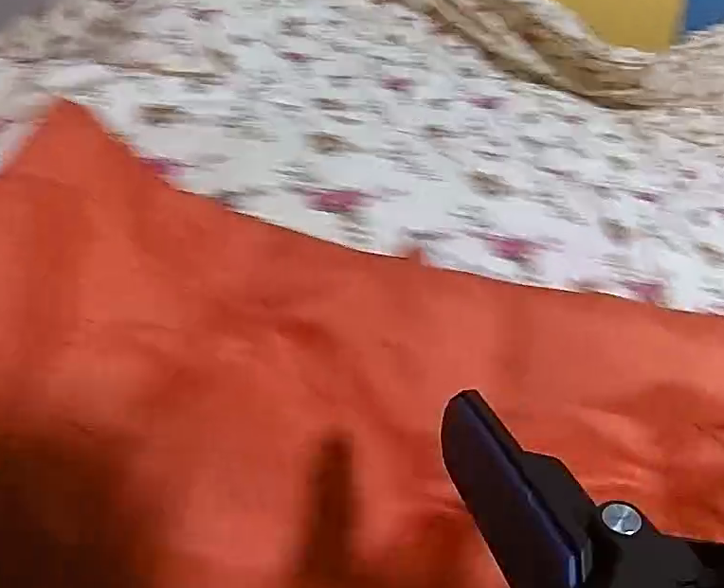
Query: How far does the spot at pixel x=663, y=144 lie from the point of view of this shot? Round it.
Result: 26 inches
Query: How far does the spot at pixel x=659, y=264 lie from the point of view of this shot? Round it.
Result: 14 inches
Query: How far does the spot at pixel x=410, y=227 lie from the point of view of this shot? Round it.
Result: 12 inches
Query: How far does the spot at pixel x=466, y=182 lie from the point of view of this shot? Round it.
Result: 14 inches
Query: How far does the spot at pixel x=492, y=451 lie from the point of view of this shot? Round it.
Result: 4 inches
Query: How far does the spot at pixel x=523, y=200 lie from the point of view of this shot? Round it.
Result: 14 inches
